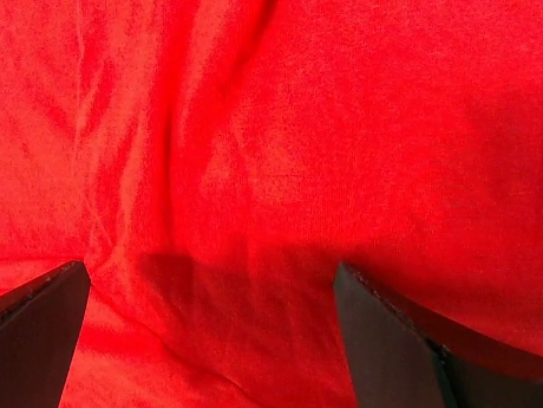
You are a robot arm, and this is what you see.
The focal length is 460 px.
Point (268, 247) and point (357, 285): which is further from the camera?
point (268, 247)

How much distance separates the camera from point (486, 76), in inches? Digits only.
4.8

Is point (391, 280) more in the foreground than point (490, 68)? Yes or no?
No

